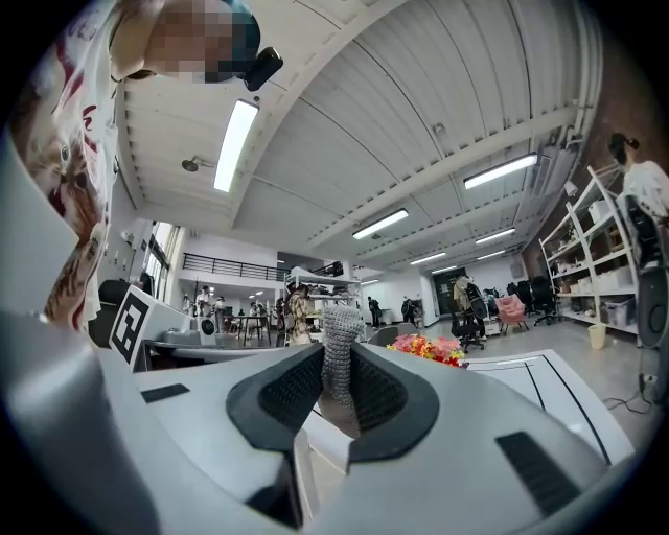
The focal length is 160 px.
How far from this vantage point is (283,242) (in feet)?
13.167

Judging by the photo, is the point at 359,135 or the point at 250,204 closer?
the point at 359,135

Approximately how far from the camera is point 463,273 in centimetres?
494.3

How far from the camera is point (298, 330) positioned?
2151 mm

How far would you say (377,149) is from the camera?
1.746m

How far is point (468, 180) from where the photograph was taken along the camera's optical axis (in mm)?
1670

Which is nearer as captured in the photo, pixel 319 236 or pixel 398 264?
pixel 319 236

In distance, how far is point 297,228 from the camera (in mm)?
3526

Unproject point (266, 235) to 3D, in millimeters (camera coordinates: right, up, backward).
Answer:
(-1732, 731, -3614)

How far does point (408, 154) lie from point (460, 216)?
2449mm

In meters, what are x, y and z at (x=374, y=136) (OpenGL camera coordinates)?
(0.452, 1.555, -1.554)

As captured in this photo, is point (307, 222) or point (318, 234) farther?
point (318, 234)

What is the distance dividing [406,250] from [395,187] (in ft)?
9.378

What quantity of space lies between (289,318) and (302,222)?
204.6cm

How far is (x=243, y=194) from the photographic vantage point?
2.011 metres

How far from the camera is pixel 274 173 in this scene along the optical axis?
2004 mm

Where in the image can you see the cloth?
[340, 350]

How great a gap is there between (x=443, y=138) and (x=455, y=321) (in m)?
3.108

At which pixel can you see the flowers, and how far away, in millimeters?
(429, 348), 277 millimeters
